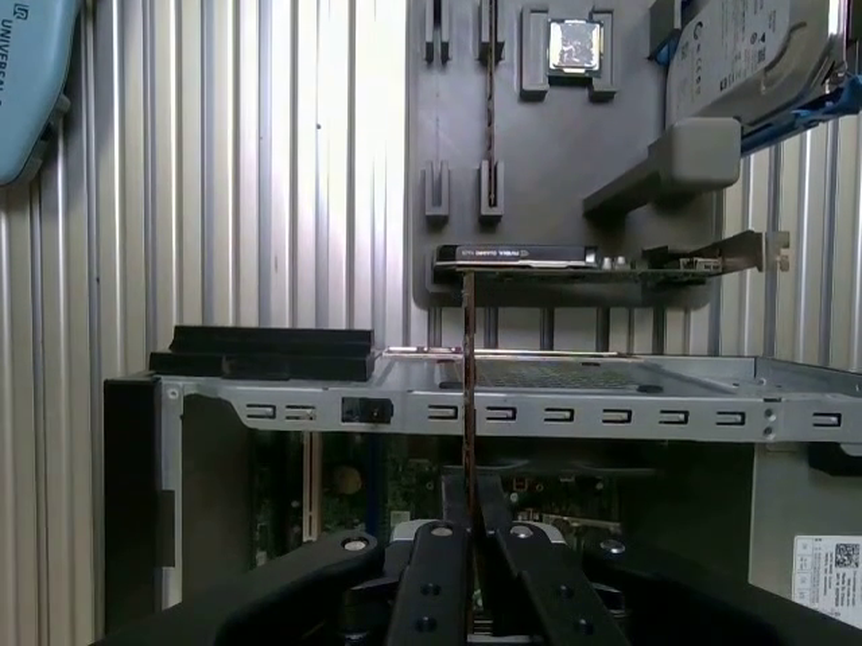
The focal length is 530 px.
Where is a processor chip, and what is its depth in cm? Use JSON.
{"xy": [575, 39], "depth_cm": 34.5}
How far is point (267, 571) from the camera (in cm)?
9.7
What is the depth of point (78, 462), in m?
0.369
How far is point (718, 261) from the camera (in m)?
0.289
